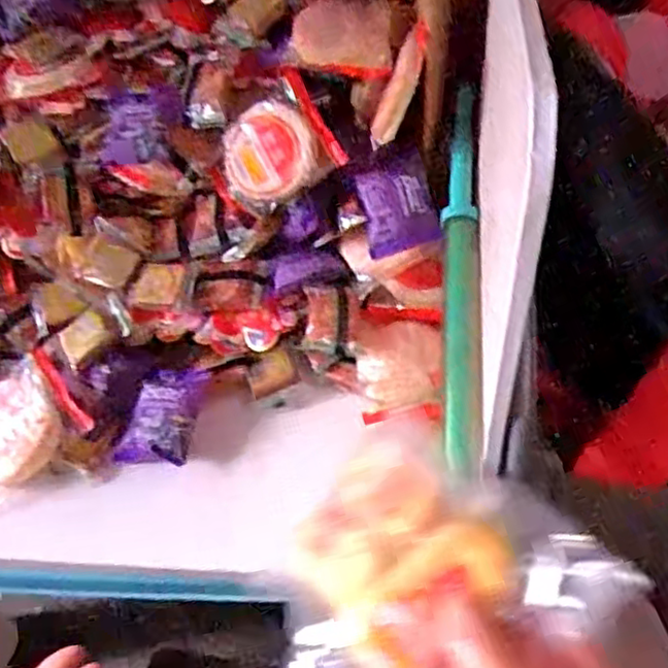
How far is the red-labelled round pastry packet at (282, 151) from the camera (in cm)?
62.7
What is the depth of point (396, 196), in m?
0.591
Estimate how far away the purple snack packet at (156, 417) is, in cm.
56.4
